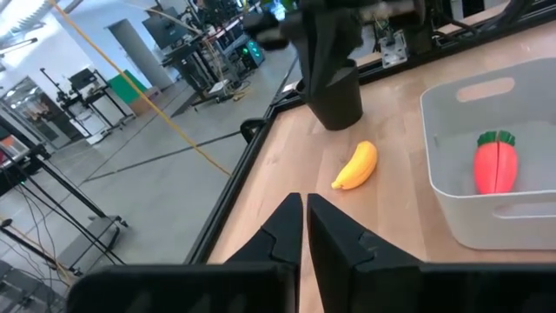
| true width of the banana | 4 centimeters |
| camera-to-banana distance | 40 centimeters |
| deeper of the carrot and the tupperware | the tupperware |
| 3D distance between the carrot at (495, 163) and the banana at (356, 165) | 16 centimeters |
